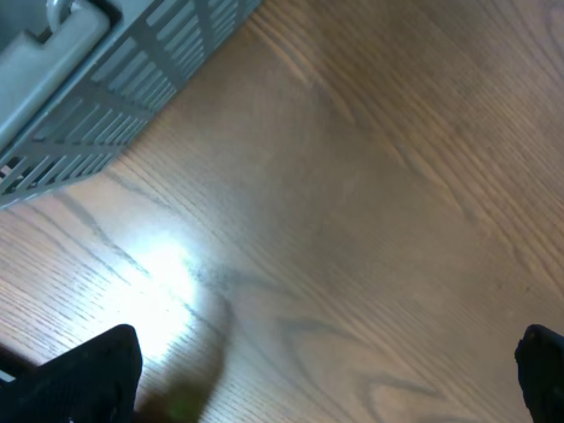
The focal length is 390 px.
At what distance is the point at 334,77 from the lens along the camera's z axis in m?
0.400

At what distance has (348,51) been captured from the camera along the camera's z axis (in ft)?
1.308

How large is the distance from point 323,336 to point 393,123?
244mm

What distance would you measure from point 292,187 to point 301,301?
123mm

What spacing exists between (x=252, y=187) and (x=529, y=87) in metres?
0.337

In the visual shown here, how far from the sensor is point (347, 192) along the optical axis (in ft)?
1.356

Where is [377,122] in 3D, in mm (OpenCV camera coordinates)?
(103, -95, 408)

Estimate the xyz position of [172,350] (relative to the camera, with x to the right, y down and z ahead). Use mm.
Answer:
(-110, 142, 415)

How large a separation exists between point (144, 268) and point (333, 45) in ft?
0.967

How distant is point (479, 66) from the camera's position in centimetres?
41.2

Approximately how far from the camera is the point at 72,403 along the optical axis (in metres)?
0.079

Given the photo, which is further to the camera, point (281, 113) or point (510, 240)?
point (510, 240)

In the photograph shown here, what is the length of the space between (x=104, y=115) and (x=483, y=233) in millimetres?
397

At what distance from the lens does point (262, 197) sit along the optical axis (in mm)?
406

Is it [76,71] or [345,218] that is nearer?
[76,71]

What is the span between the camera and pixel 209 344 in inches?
16.43

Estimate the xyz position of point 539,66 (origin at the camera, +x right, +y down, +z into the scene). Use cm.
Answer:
(29.7, -16.8, 41.9)

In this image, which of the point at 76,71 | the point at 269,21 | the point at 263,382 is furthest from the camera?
the point at 263,382

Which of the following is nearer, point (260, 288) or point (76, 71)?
point (76, 71)

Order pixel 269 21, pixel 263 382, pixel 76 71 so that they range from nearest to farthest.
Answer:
pixel 76 71
pixel 269 21
pixel 263 382

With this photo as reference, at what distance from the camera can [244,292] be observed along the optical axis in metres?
0.415

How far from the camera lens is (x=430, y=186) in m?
0.420

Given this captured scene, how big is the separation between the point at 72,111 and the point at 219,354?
0.993 ft
